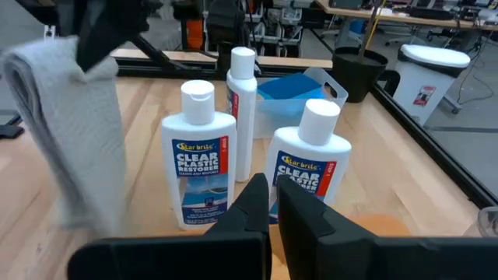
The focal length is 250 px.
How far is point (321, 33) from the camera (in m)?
3.844
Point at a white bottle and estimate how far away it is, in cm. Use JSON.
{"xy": [199, 131], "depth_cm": 21.0}
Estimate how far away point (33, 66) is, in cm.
15.8
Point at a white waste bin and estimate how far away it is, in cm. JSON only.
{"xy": [429, 66], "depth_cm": 174.0}
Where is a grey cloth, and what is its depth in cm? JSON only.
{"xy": [64, 97], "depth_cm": 18.4}
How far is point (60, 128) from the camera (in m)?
0.182
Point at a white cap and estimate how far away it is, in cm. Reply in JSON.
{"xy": [198, 89], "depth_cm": 19.9}
